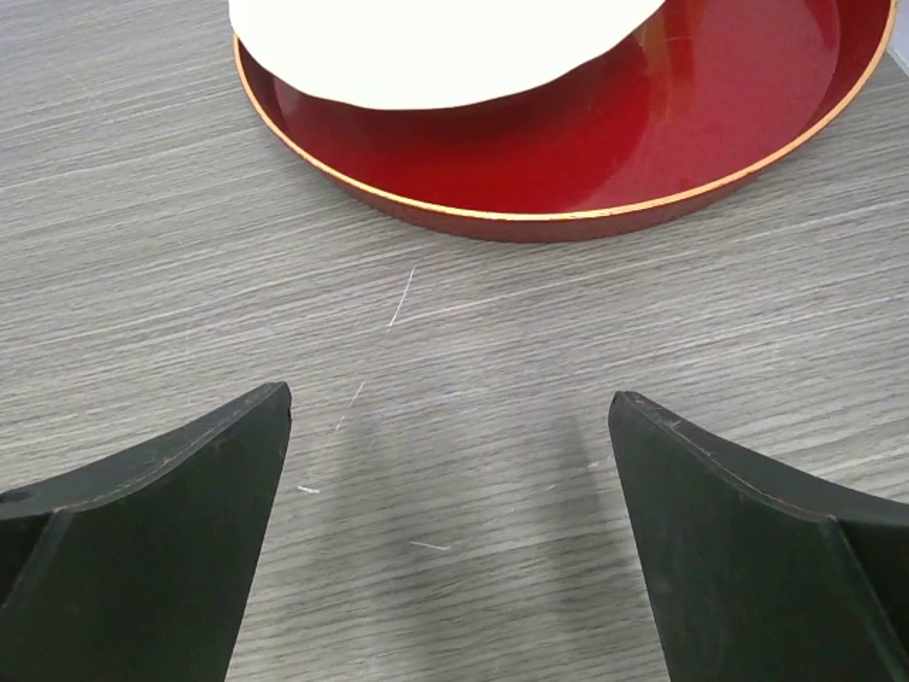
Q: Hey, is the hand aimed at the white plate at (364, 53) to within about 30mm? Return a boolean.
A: False
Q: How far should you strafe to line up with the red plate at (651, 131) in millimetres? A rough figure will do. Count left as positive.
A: -85
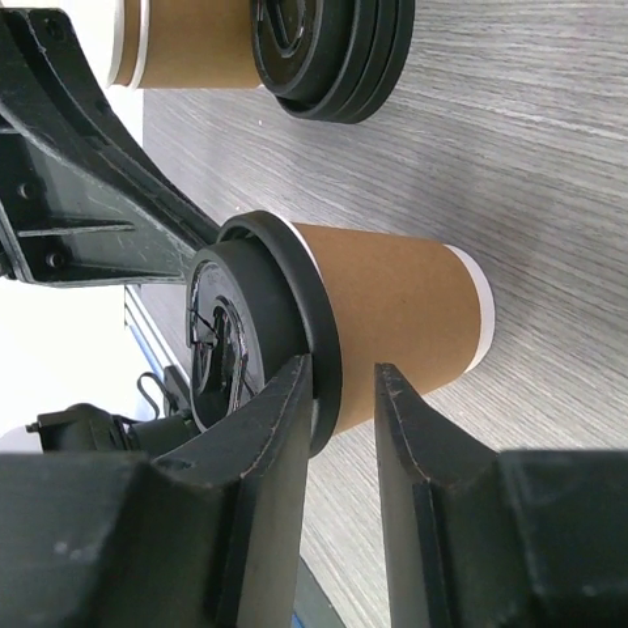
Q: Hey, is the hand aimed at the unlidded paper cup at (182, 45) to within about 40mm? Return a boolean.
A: False
